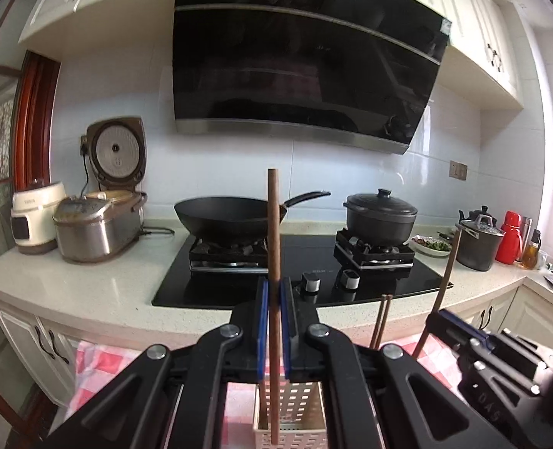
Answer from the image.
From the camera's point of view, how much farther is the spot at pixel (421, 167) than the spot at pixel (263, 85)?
354 millimeters
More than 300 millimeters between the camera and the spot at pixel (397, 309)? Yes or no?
Yes
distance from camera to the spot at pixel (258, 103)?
691 millimeters
